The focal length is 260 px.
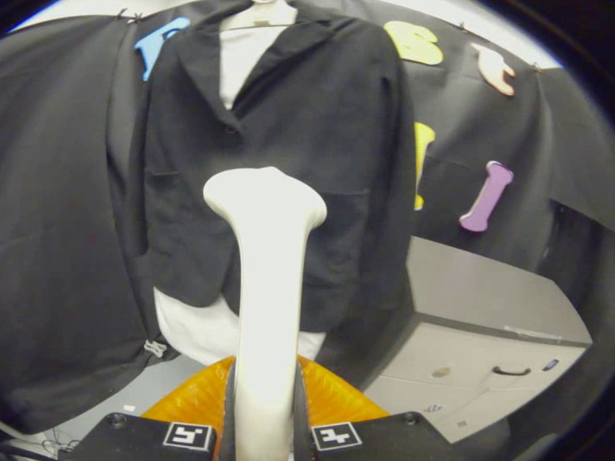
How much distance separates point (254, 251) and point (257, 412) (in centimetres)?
9.9

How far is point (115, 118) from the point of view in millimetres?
669

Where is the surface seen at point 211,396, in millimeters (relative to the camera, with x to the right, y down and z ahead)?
(-39, 81, 82)

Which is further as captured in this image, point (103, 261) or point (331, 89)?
point (103, 261)

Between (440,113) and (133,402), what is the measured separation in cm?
194.6

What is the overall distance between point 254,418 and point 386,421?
0.06 m

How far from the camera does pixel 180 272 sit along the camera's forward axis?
0.36 metres

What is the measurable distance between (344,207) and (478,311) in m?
0.25

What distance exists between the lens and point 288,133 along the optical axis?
28.5 centimetres

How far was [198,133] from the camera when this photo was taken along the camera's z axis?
12.02 inches

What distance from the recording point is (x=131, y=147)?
1.191 ft

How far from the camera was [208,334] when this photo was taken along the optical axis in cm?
39.1

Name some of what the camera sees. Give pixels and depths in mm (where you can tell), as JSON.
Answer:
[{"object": "pale hanger", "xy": [262, 10]}, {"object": "white shirt", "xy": [242, 62]}, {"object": "dark drawer handle", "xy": [501, 372]}, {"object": "garment steamer", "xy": [266, 284], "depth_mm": 133}, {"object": "black button-front jacket", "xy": [293, 142], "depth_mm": 285}]

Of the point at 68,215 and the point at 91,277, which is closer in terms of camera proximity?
the point at 68,215

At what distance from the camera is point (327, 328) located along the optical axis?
333mm

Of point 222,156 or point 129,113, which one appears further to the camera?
point 129,113

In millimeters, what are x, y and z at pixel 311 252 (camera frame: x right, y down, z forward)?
(5, 30, 304)

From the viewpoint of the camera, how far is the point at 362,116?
27.0cm
